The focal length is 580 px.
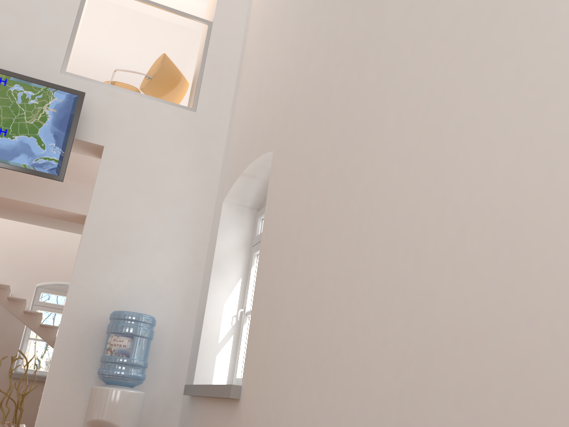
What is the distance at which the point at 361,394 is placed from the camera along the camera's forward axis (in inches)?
87.7

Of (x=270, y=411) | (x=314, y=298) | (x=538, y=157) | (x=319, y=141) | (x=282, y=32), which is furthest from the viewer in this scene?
(x=282, y=32)

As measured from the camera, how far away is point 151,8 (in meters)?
5.92

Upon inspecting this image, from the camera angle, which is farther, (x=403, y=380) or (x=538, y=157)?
(x=403, y=380)

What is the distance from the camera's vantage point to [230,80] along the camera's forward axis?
237 inches

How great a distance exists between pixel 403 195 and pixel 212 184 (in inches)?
140

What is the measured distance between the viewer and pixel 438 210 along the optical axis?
6.62 ft

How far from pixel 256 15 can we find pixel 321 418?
14.6 feet

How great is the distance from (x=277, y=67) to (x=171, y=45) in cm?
181

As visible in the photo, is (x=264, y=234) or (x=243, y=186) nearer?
(x=264, y=234)

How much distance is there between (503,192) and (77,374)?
13.3 ft

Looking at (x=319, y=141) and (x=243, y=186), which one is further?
(x=243, y=186)

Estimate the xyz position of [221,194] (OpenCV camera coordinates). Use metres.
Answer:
(-0.60, -0.18, 5.44)

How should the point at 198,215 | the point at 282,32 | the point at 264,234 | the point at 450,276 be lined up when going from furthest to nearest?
the point at 198,215 > the point at 282,32 > the point at 264,234 > the point at 450,276

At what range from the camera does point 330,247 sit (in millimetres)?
2806

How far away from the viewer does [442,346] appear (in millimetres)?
1832

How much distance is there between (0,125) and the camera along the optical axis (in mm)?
4891

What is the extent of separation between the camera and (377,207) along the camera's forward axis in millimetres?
2452

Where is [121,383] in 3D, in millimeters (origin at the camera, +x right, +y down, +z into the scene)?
(-1267, 1320, 4485)

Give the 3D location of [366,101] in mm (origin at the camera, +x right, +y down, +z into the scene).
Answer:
(401, -548, 2804)

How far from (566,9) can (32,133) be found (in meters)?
4.47

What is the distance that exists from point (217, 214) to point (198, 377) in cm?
148

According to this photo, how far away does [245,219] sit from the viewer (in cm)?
533
